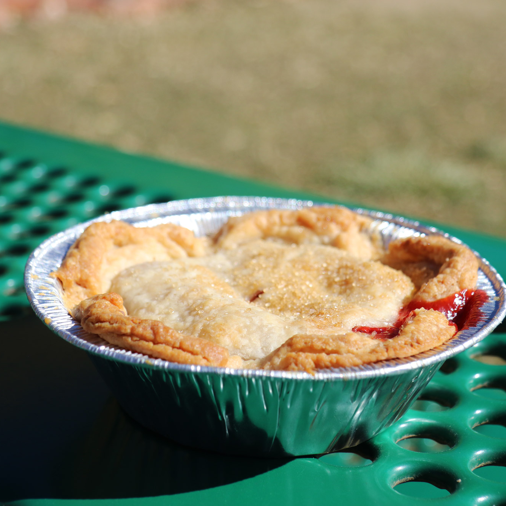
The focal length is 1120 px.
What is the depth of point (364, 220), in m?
0.35
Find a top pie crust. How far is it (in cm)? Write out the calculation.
Position in the image: (262, 289)
Edges: (65, 289), (472, 286)
Size in pixels = sqrt((472 - 65)^2 + (289 - 286)^2) = 407 px
Real size: about 11.6 cm
Distance from the camera = focal length * real size / size in pixels = 1120 * 11.6 / 407 = 31.9 cm
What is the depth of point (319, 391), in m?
0.27
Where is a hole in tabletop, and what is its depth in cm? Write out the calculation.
Position in the image: (427, 484)
Edges: (393, 487), (456, 482)
Size in pixels = sqrt((456 - 393)^2 + (487 - 482)^2) = 63 px
Real size: about 1.6 cm
Distance from the camera = focal length * real size / size in pixels = 1120 * 1.6 / 63 = 28.4 cm
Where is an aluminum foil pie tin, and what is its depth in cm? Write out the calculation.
Position in the image: (251, 390)
Edges: (35, 311), (426, 383)
Size in pixels = sqrt((426 - 35)^2 + (383 - 311)^2) = 398 px
Real size: about 10.0 cm
Distance from the camera = focal length * real size / size in pixels = 1120 * 10.0 / 398 = 28.1 cm
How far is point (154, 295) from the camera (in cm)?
31.5
